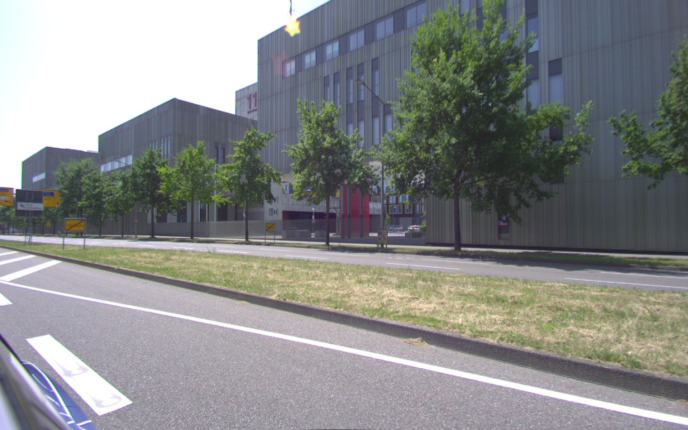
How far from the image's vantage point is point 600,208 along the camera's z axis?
69.6 ft

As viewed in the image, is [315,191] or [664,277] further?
[315,191]

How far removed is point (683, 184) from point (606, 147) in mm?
4003

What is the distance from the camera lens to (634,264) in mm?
13907

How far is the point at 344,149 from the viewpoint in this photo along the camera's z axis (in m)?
26.6

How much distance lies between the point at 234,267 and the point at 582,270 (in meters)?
11.7

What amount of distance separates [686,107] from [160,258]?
2031 centimetres

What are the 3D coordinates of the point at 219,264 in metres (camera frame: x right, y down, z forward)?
(-3.81, 1.57, 11.42)

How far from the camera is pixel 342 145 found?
27.1 meters

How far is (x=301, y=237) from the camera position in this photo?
37483 mm

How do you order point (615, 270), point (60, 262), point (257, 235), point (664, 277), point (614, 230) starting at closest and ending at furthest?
point (664, 277) → point (615, 270) → point (60, 262) → point (614, 230) → point (257, 235)

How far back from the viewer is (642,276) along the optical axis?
35.3 feet

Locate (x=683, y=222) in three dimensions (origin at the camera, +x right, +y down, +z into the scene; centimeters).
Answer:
(1823, 46, 1888)

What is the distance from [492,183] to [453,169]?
3.86 metres

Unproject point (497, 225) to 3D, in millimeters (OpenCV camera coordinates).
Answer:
(11074, 769, 24924)

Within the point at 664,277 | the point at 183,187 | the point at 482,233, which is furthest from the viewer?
the point at 183,187

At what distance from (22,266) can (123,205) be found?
1671 inches

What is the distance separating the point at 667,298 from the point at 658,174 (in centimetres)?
1441

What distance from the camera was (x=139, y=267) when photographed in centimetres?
1098

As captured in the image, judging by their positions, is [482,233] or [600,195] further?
[482,233]

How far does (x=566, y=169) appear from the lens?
55.5 ft

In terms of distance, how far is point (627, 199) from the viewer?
2039cm

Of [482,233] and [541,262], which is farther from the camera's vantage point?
[482,233]
